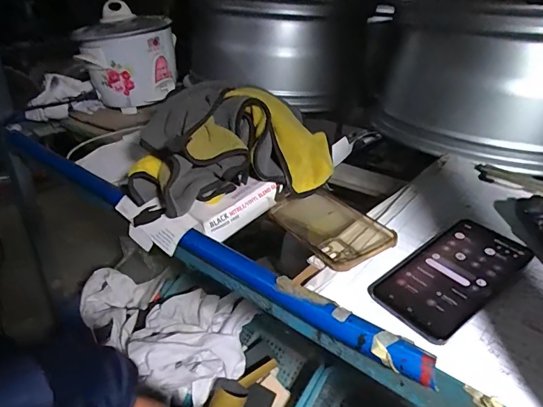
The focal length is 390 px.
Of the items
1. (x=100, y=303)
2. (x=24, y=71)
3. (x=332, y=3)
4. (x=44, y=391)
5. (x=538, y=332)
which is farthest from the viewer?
(x=24, y=71)

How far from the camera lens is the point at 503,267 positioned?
41.1 cm

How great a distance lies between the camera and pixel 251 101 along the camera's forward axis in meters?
0.49

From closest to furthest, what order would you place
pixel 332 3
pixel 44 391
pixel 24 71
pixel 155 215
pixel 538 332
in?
pixel 44 391 < pixel 538 332 < pixel 155 215 < pixel 332 3 < pixel 24 71

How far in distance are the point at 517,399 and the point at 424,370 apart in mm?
73

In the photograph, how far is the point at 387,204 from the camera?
0.52 m

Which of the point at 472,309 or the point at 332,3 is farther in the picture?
the point at 332,3

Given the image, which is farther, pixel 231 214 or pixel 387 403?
pixel 387 403

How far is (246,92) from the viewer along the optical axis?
1.696ft

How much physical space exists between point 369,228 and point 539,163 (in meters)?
0.39

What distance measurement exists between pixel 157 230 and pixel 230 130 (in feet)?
0.50

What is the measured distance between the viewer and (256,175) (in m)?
0.51

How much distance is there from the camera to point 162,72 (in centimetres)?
78.3

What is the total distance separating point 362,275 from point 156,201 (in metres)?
0.25

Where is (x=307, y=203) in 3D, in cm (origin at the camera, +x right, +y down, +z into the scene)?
(4.9, 0.0, 56.6)

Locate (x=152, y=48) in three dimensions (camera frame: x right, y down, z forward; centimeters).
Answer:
(-23.3, -30.2, 74.5)

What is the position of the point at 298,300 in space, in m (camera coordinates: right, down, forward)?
(0.023, 0.087, 0.354)

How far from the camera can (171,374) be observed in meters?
0.79

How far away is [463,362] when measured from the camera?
1.092 feet

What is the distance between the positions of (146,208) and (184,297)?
1.718 feet

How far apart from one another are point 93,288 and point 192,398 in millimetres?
436

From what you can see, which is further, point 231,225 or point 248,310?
point 248,310

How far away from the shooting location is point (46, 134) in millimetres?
861
